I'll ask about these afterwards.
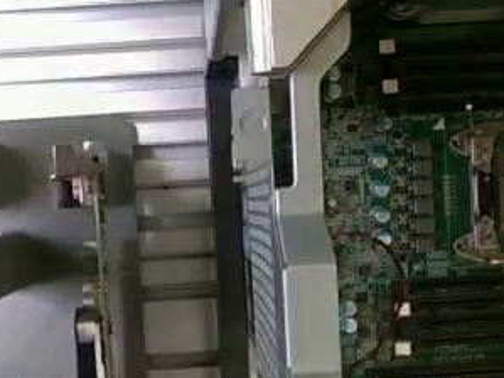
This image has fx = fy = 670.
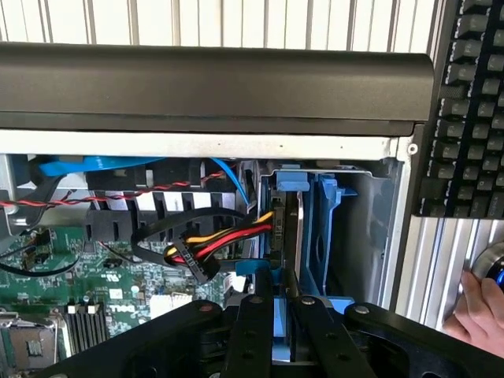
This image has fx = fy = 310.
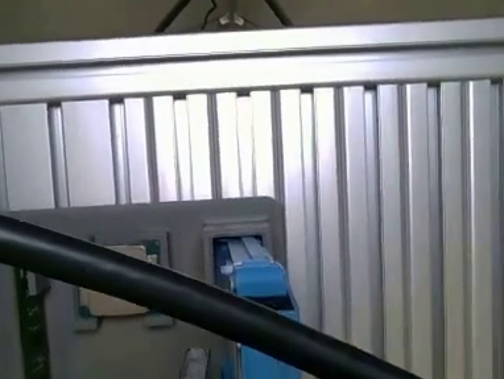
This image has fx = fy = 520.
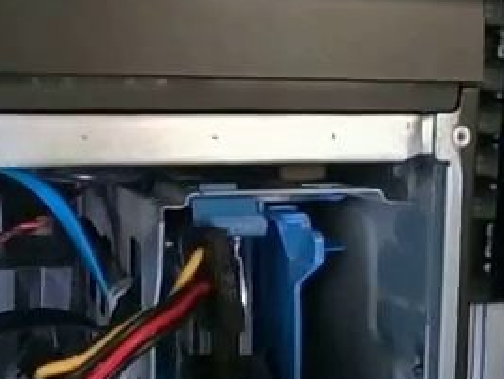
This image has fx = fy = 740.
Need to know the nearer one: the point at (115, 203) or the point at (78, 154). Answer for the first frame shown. point at (78, 154)
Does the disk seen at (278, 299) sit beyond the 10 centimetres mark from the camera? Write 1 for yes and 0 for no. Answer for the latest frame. 1
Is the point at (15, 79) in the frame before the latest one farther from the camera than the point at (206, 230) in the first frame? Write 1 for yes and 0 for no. 0
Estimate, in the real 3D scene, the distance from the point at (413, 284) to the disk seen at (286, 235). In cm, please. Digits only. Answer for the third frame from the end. 26.5
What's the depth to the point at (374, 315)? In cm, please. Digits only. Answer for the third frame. 33.7
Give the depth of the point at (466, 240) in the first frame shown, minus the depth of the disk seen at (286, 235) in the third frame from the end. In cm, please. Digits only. 19.5
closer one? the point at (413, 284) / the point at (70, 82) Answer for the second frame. point at (70, 82)
